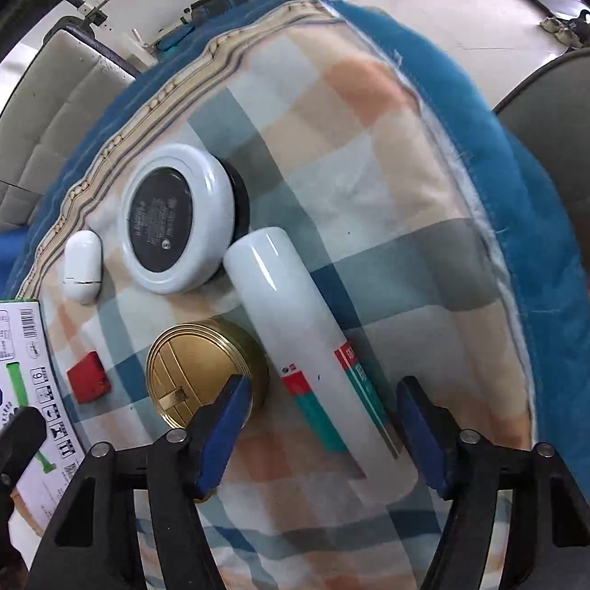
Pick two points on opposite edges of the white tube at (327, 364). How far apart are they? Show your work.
Real size ≈ 2.5 cm
Opposite edges: (298, 381), (352, 350)
Apparent size = √((352 − 298)² + (381 − 350)²) = 62 px
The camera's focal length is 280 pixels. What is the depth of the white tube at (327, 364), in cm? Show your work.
Distance = focal length × real size / apparent size = 280 × 2.5 / 62 = 11.3 cm
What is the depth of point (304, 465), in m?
0.145
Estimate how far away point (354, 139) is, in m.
0.105
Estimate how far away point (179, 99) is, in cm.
12.3
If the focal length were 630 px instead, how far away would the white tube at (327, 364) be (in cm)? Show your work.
Distance = focal length × real size / apparent size = 630 × 2.5 / 62 = 25.4 cm
